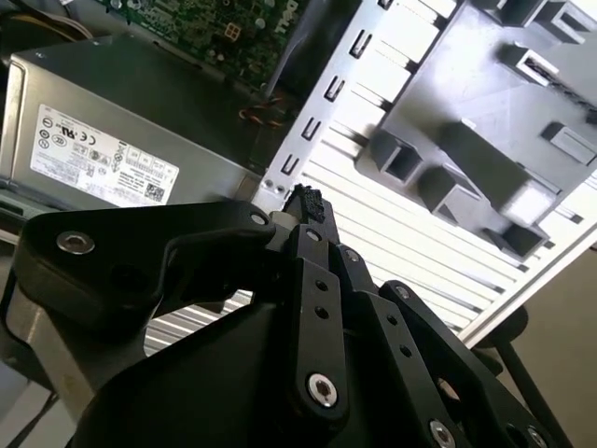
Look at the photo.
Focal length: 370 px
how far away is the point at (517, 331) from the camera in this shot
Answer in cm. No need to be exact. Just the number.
162
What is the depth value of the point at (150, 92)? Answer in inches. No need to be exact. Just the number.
9
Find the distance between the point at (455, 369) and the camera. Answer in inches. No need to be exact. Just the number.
4
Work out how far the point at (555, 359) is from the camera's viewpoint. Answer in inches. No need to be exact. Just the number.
70
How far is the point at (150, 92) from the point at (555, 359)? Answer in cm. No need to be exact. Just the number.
219
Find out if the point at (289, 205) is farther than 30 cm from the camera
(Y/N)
N
